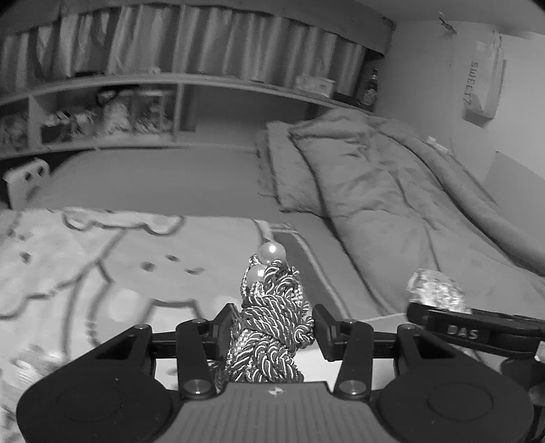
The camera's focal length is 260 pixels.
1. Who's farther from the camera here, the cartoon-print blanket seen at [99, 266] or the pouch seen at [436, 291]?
The cartoon-print blanket.
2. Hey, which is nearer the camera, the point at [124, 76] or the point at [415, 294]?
The point at [415, 294].
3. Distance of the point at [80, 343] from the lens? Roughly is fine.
About 0.26m.
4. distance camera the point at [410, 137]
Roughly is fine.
About 0.80m.
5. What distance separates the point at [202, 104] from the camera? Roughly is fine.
About 1.18m.
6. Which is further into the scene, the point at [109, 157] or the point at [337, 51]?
The point at [337, 51].
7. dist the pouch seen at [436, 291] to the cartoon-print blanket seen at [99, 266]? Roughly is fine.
About 0.50m.
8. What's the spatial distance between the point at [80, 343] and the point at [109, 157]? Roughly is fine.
About 0.78m.
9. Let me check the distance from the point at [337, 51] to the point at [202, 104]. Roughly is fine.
About 0.79m.
